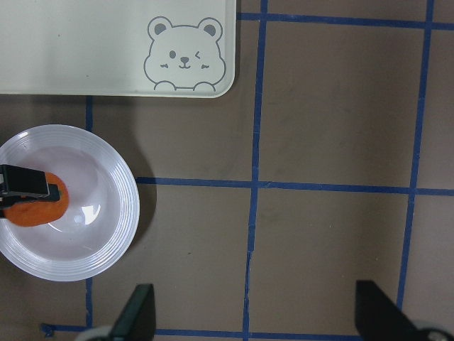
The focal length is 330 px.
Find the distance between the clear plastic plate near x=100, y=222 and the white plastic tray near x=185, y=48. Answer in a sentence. The actual distance between the clear plastic plate near x=100, y=222 and the white plastic tray near x=185, y=48 is close to 28.1 cm.
